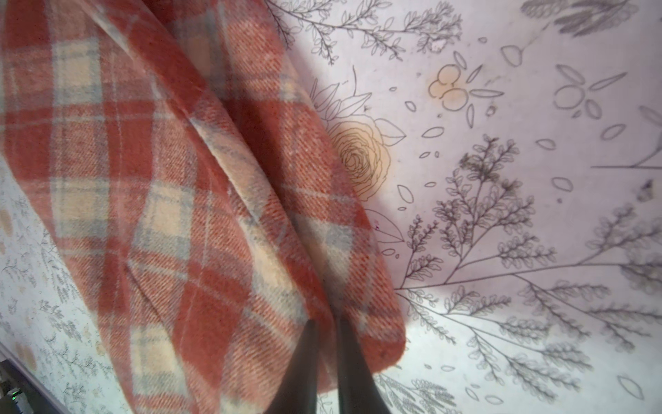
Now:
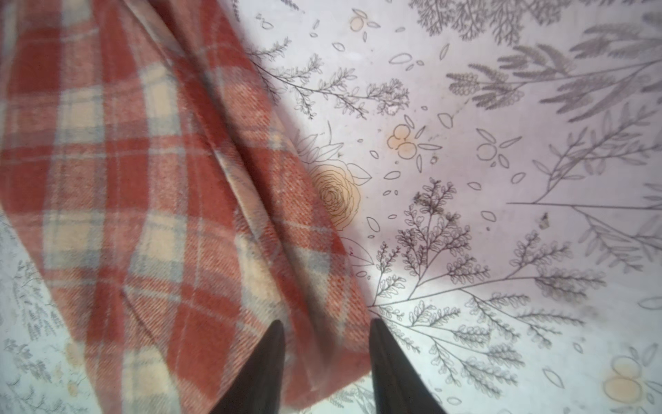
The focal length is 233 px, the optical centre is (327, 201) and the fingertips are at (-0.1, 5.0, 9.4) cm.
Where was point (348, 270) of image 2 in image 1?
[374, 247]
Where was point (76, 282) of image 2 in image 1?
[85, 251]
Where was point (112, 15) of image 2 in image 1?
out of view
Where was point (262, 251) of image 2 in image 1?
[266, 234]
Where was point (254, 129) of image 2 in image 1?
[263, 77]
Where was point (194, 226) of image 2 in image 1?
[203, 199]
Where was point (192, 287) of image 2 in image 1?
[199, 266]
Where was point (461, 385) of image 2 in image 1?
[504, 384]
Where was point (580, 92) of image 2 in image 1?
out of view
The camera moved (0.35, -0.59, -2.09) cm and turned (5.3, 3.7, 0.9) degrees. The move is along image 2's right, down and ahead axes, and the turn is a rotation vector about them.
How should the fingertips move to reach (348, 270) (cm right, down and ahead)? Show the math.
In image 1: (374, 247)
Lens distortion: small
Corrected for the turn = (374, 247) rotated by (-5.3, -3.7, -0.9) degrees = (360, 269)
Parallax in x = 360 - 348 = 12 px
Pixels from centre = 360 - 327 = 33 px
Depth = (focal length * move right - pixels from centre * move ahead) / parallax = (233 * 0.35 - 33 * (-2.09)) / 12 = (81.55 - (-68.97)) / 12 = 150.52 / 12 = 12.5 cm
Right of the camera: about 1.2 cm
Down from the camera: about 3.5 cm
Offset = (right, down, depth) - fingertips = (1.2, 3.5, 12.5) - (-0.1, 5.0, 9.4) = (1.3, -1.5, 3.1) cm
Would the fingertips close on that exact spot? no
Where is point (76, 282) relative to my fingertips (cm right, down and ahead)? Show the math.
In image 1: (85, 251)
Lens distortion: small
Corrected for the turn = (85, 251) rotated by (-5.3, -3.7, -0.9) degrees = (45, 283)
Parallax in x = 45 - 76 = -31 px
Pixels from centre = 45 - 327 = -282 px
Depth = (focal length * move right - pixels from centre * move ahead) / parallax = (233 * 0.35 - (-282) * (-2.09)) / (-31) = (81.55 - 589.38) / (-31) = -507.83 / (-31) = 16.4 cm
Right of the camera: about -17.7 cm
Down from the camera: about 5.3 cm
Offset = (right, down, depth) - fingertips = (-17.7, 5.3, 16.4) - (-0.1, 5.0, 9.4) = (-17.6, 0.3, 7.0) cm
Would the fingertips close on that exact spot? no
